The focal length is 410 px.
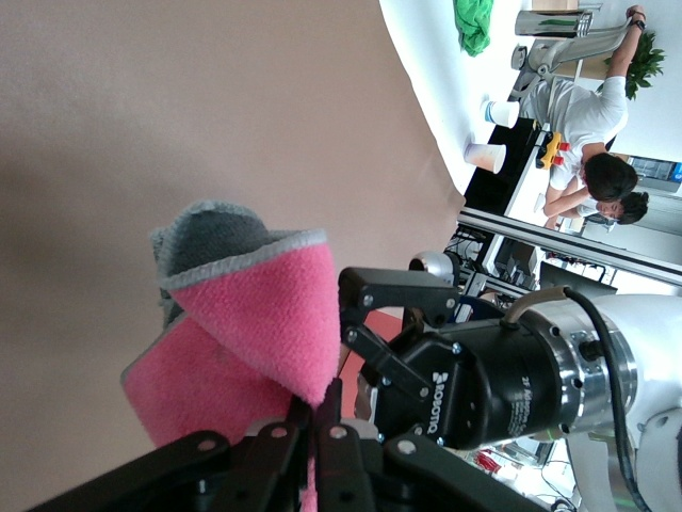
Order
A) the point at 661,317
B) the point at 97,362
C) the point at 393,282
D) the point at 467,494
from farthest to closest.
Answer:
the point at 97,362 > the point at 661,317 > the point at 393,282 > the point at 467,494

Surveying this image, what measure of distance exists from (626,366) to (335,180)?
48.6 cm

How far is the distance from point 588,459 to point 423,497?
8.98 inches

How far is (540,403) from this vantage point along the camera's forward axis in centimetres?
23.5

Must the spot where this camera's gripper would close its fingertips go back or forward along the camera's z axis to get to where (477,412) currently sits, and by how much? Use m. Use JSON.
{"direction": "forward", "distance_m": 0.059}

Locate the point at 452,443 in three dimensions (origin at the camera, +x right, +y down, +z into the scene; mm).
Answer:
(62, 106, 238)

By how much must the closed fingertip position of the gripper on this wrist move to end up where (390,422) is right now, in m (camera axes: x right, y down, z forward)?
(0.035, 0.025, 0.057)

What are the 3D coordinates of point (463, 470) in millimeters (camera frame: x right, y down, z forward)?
(29, 51, 100)

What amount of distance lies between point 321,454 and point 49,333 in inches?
14.98

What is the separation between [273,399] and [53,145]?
315mm

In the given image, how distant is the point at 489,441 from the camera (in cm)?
22.7

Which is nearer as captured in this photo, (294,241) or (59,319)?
(294,241)

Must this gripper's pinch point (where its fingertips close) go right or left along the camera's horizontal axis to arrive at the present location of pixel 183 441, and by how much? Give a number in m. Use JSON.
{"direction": "left", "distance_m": 0.033}

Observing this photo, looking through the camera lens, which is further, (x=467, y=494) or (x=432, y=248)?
(x=432, y=248)

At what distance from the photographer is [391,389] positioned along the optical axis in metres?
0.218

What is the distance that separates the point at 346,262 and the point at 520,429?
1.802ft

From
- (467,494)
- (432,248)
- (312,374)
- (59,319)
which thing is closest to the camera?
(467,494)

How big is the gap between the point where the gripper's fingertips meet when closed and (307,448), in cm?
3.6

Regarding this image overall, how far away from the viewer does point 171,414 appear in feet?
0.505

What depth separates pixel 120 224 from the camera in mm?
398

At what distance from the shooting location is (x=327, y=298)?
5.85 inches

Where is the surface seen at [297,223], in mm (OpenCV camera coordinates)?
(-69, -55, 614)

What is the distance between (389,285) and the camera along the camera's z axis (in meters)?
0.213

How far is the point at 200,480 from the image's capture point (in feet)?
0.343

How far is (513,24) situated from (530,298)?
3.529ft

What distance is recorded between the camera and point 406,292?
21.8 cm

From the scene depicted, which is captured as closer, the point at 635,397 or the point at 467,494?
the point at 467,494
